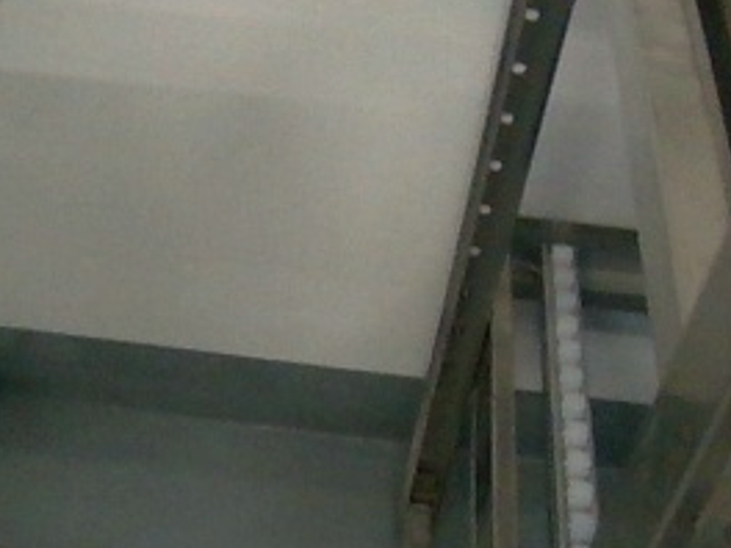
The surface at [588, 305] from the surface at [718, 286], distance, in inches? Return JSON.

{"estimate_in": 34.7}

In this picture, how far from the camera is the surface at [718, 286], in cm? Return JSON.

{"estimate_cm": 39.4}

